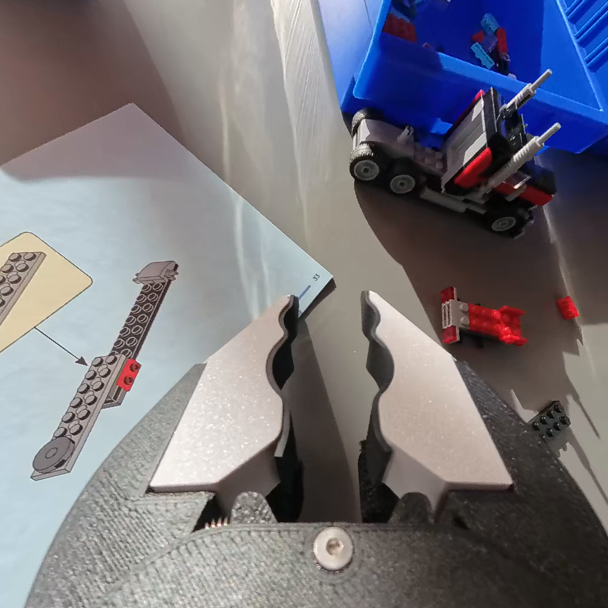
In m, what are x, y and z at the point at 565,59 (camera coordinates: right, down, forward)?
(0.209, -0.190, 0.253)

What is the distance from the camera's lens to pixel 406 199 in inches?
8.17

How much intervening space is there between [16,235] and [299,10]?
22.7 centimetres

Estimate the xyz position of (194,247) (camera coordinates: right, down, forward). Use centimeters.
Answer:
(-4.8, -2.4, 15.4)

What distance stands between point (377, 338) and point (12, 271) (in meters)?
0.14

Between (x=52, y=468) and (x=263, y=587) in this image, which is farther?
(x=52, y=468)

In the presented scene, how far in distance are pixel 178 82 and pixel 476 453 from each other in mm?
215

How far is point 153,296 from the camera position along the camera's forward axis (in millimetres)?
141

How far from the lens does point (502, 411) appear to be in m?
0.07

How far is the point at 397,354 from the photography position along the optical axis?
0.09m

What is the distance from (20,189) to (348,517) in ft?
0.62

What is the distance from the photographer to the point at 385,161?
189mm

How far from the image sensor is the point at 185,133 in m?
0.17

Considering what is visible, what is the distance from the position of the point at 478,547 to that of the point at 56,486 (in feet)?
0.42

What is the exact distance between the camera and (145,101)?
17.5cm

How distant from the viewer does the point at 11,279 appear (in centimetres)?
12.9

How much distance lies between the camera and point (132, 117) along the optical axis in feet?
0.56

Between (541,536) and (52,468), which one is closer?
(541,536)

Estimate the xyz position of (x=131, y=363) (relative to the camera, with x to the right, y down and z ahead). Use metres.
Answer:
(-0.065, 0.024, 0.128)

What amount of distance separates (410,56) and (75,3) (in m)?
0.17
